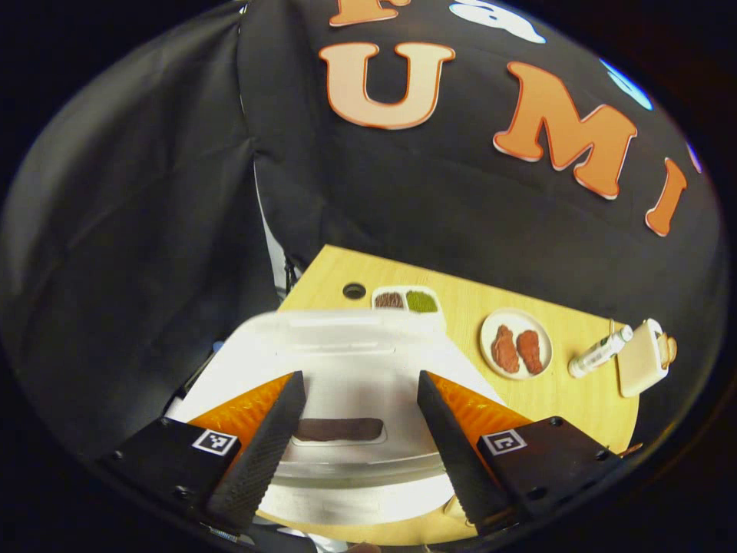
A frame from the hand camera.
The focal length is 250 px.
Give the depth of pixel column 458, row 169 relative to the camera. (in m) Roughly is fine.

Around 0.48 meters.

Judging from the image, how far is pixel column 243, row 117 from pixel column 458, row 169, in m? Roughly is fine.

Just about 0.64 meters.

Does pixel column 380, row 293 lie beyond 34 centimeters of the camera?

yes

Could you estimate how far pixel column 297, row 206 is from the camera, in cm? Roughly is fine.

About 77 centimeters.

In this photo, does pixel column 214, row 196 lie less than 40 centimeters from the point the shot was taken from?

no

